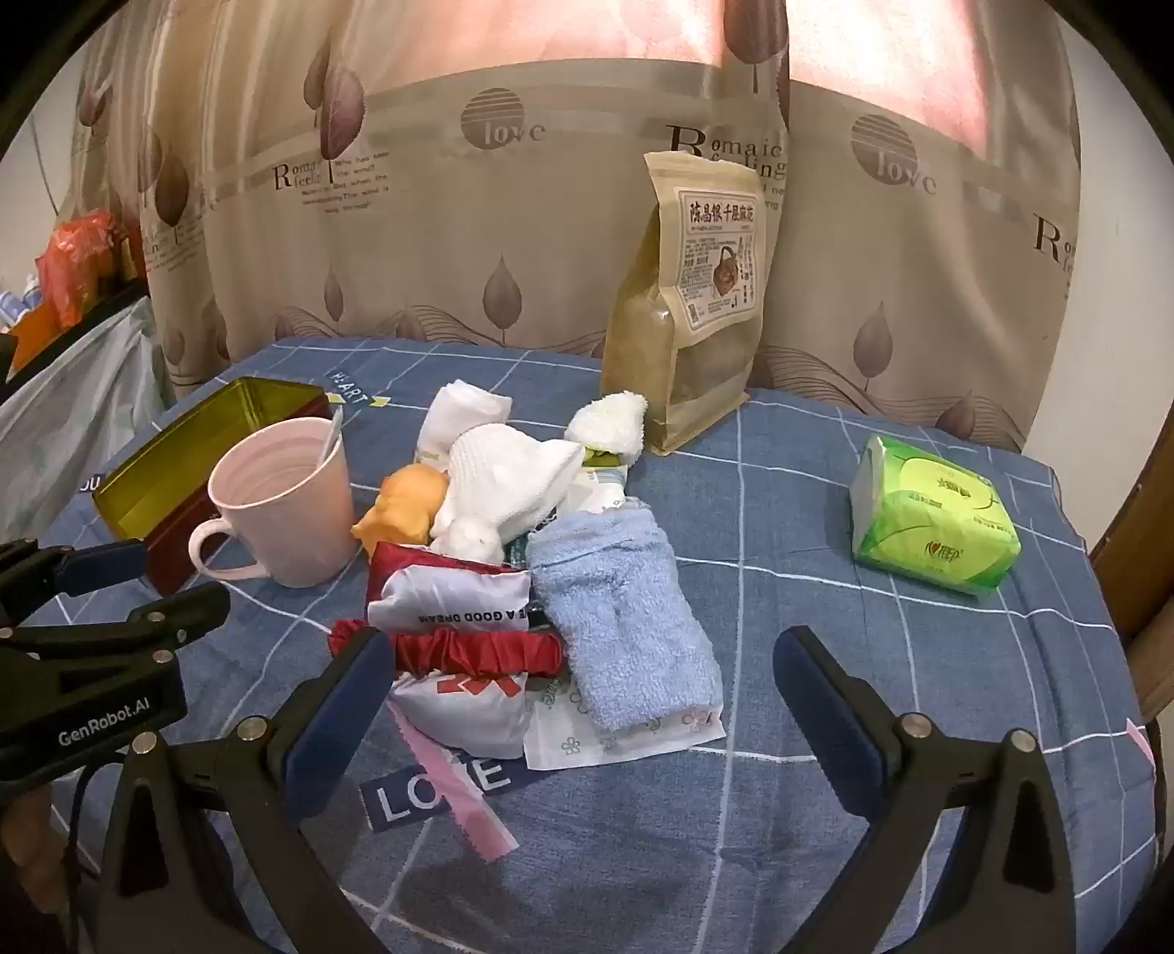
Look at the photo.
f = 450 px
Suppose the image is cut down the middle and the two halves trade places. Would the green tissue pack then sit in the right-hand half? -> no
If the green tissue pack must leave the photo by the nearest side, which way does it travel, left or right? -> right
